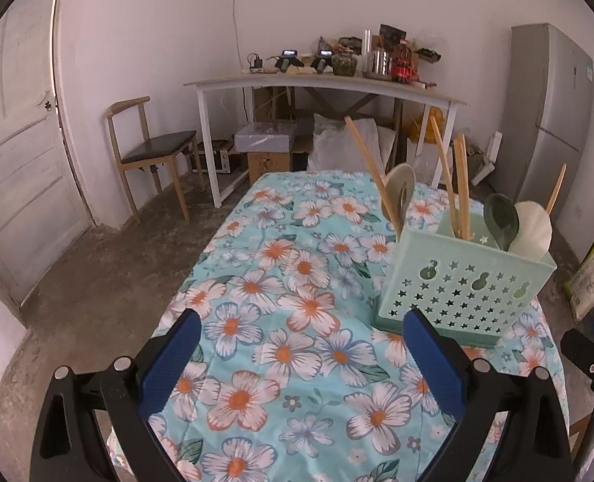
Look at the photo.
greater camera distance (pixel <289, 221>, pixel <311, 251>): pixel <289, 221>
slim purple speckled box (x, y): not in frame
